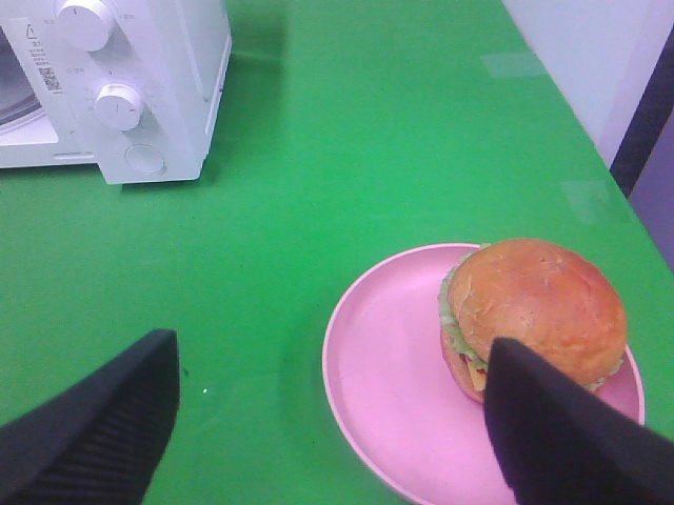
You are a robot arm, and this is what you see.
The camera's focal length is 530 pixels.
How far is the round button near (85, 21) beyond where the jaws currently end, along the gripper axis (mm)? around 317 mm
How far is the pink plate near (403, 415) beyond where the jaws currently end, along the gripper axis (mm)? around 197 mm
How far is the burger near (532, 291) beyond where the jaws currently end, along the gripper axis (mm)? around 178 mm
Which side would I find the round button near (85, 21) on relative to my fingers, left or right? left
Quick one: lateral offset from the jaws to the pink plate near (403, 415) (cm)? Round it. right 5 cm
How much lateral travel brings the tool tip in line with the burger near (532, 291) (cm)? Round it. right 12 cm
